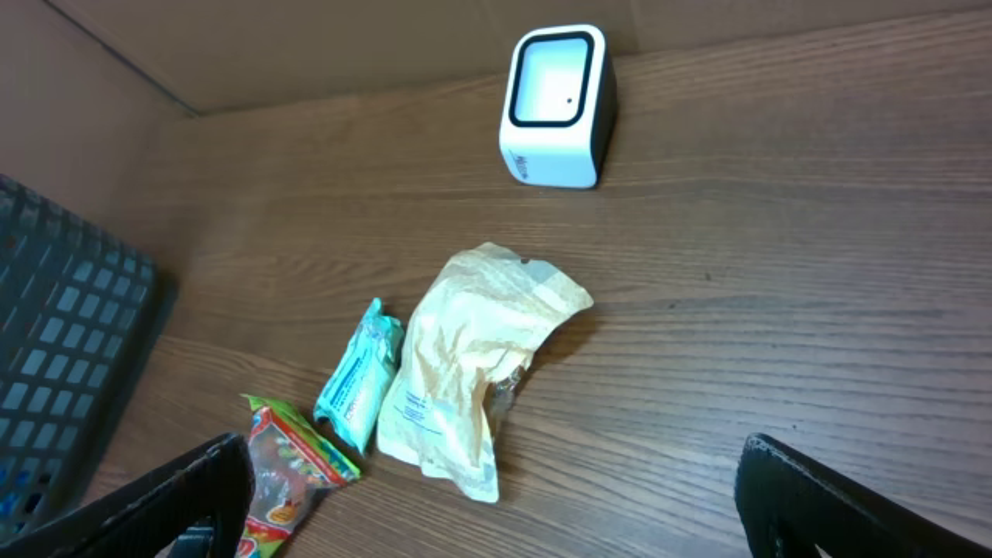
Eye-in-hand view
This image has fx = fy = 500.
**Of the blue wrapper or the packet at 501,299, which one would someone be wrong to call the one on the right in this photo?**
The blue wrapper.

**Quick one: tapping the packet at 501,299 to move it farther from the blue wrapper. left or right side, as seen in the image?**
Left.

